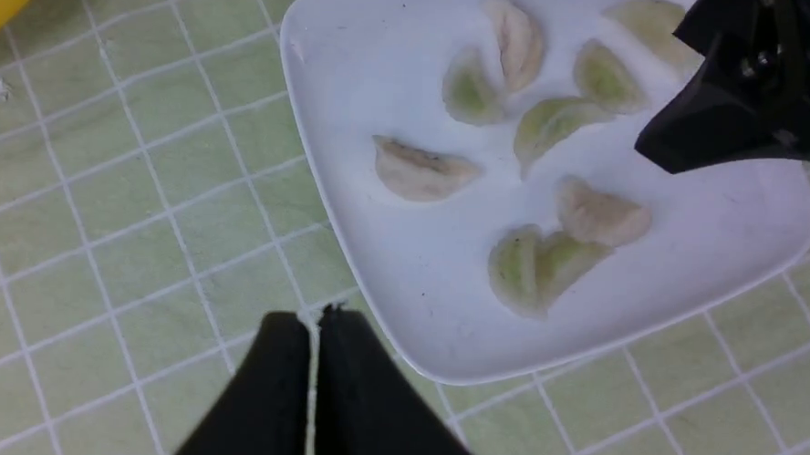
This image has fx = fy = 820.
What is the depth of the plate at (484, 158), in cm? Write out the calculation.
Actual span ≈ 20.8 cm
Opposite edges: (330, 220), (678, 80)
Span in pixels = √((678 - 330)² + (220 - 80)²) = 375 px
Depth = focal length · actual span / span in pixels = 820 · 20.8 / 375 = 45.5 cm
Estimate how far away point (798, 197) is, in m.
0.42
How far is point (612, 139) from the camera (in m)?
0.45
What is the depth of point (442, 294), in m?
0.43
